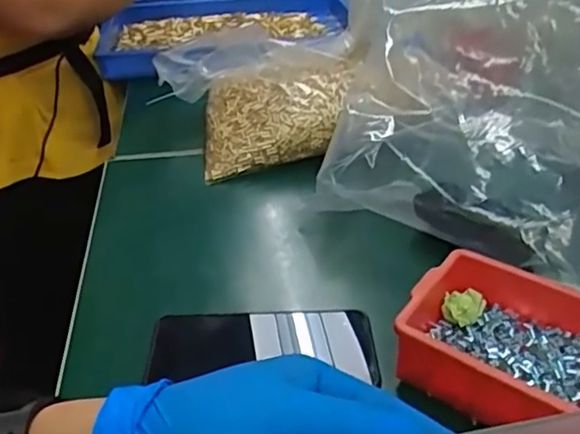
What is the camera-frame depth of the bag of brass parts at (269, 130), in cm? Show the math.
Edges: (206, 124), (348, 86)
Physical size parallel to the image plane: about 16.6 cm
Size in the image = sqrt((348 - 206)^2 + (124 - 86)^2) = 147 px
Focal length: about 590 px
Depth = focal length * physical size / size in the image = 590 * 16.6 / 147 = 66.6 cm
